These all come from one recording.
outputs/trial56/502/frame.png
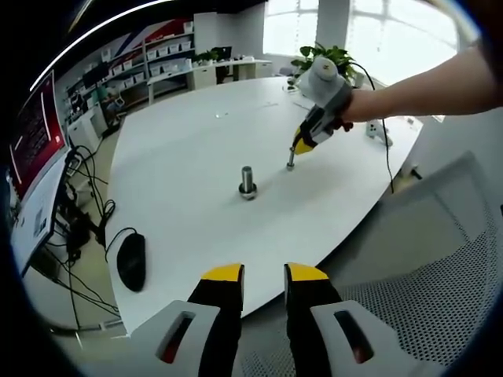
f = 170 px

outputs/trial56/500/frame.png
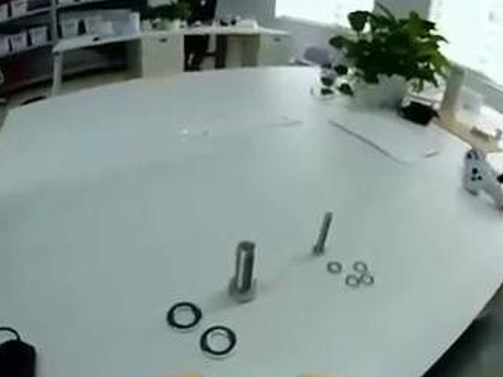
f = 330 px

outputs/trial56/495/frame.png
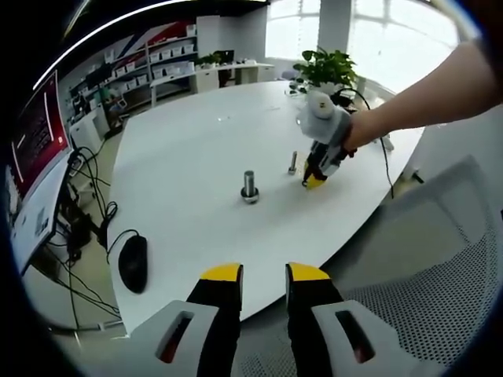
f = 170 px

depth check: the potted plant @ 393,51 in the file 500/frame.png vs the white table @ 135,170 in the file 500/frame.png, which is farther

the potted plant

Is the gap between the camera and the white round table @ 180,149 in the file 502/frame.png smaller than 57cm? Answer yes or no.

yes

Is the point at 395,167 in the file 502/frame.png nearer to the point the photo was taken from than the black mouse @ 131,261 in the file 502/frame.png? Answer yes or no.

no

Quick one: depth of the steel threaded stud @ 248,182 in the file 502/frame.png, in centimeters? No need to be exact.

30cm

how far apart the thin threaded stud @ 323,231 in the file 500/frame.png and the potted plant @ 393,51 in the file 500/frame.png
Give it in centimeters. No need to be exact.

78cm

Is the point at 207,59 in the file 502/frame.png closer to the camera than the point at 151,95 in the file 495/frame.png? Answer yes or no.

yes

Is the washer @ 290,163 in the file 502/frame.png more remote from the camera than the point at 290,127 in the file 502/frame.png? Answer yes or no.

no

